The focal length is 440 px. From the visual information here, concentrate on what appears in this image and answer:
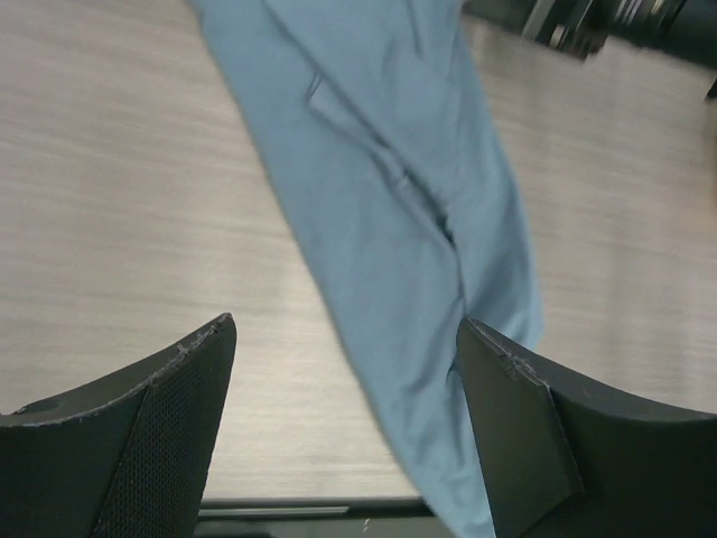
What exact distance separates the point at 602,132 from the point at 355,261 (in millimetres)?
322

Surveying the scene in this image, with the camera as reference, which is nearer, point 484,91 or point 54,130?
point 54,130

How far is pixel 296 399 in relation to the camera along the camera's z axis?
386 mm

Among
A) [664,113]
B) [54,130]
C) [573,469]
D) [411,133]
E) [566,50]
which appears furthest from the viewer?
[664,113]

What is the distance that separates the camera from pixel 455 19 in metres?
0.429

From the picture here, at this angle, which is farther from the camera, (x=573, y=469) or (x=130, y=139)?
(x=130, y=139)

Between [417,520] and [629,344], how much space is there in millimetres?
307

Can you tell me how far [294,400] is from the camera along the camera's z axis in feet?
1.266

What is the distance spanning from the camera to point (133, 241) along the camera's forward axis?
34.6 centimetres

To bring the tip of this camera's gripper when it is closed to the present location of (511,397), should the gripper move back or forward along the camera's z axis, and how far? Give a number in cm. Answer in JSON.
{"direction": "back", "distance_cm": 4.9}

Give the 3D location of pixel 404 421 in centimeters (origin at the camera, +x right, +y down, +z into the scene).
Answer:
(4.3, 14.3, 41.7)

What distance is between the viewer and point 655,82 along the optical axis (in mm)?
510

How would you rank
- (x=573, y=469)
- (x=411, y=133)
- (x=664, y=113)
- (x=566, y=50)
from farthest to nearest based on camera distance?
1. (x=664, y=113)
2. (x=411, y=133)
3. (x=566, y=50)
4. (x=573, y=469)

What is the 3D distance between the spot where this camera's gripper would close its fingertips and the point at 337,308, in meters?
0.247

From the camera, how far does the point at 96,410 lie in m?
0.071

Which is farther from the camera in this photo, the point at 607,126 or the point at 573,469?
the point at 607,126

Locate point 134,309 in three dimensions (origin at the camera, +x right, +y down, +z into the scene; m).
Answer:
(-0.178, 0.030, 0.347)

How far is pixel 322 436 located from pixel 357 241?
7.02 inches

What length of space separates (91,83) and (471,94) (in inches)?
13.19

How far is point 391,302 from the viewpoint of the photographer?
0.410m

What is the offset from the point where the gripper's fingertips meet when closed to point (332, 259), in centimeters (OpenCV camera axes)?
(-2.1, -2.9, 24.4)

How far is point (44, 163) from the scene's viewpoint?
12.91 inches

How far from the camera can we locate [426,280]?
0.421 m

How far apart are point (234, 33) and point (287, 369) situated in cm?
29.0

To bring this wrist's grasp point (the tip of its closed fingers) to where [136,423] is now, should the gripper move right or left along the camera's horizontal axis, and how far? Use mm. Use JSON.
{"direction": "left", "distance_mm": 37}

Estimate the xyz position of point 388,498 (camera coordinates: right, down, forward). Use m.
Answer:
(0.027, 0.214, 0.413)

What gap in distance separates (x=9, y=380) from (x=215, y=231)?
0.608 feet
